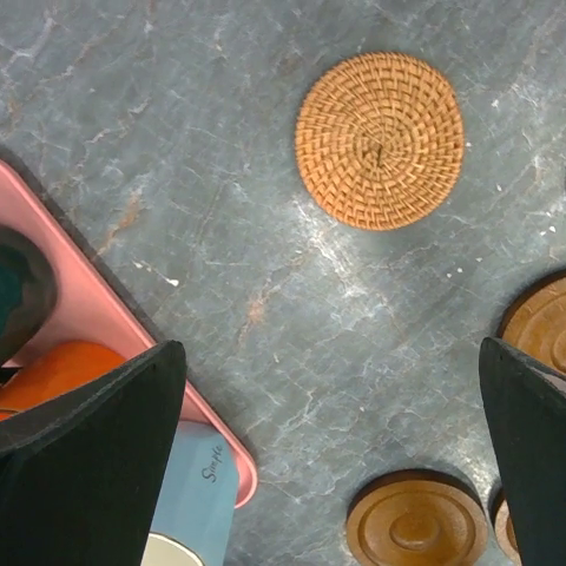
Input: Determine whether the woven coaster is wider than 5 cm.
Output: Yes
